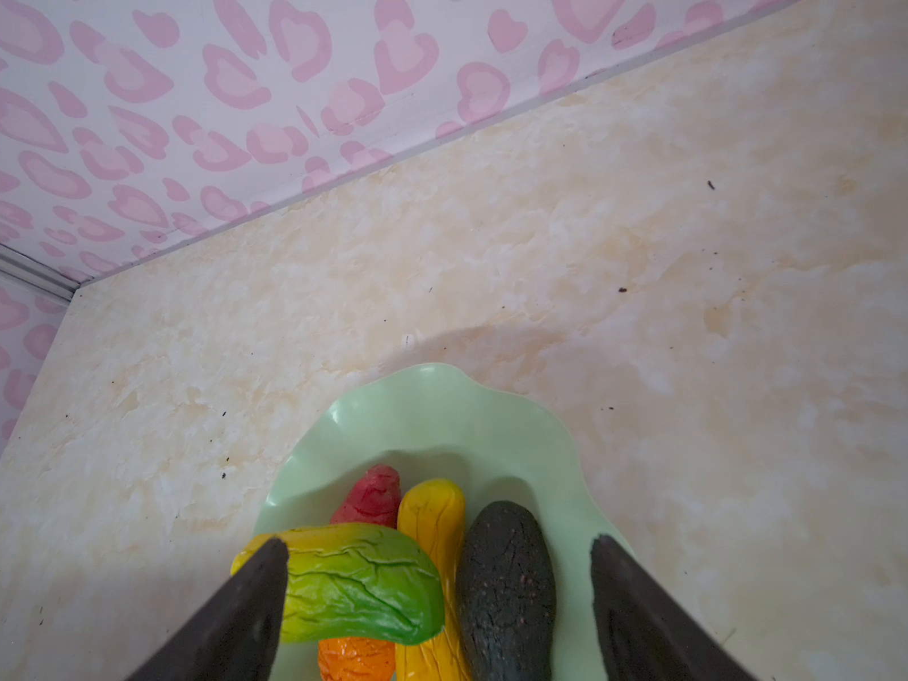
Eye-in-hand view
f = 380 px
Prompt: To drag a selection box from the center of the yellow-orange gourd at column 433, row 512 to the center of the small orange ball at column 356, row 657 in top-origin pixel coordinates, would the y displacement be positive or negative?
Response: positive

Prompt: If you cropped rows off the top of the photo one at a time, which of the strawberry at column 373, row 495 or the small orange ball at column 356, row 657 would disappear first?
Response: the strawberry

